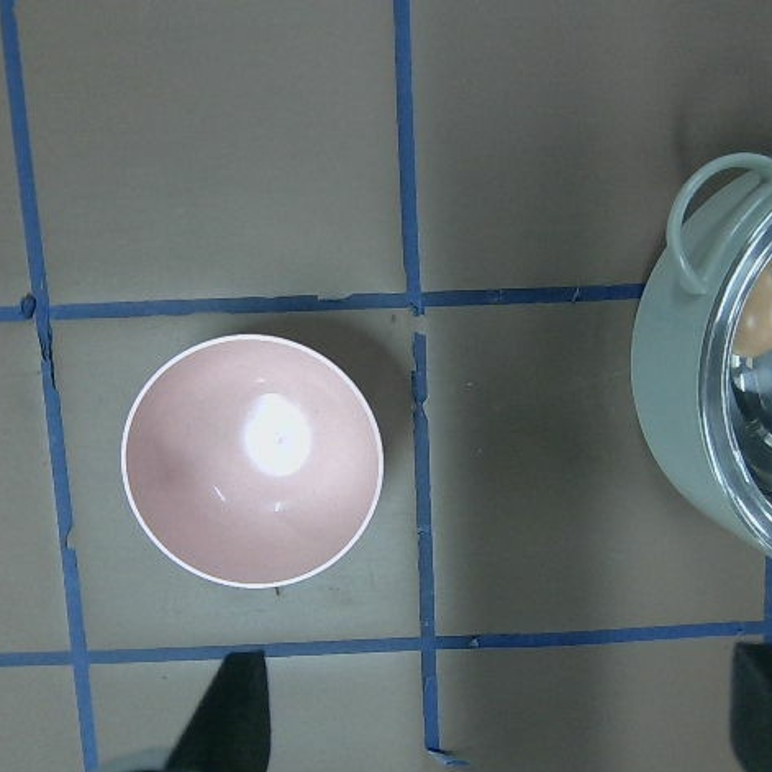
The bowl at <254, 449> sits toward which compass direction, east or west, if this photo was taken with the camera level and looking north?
West.
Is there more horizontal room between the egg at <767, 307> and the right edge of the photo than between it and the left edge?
No.
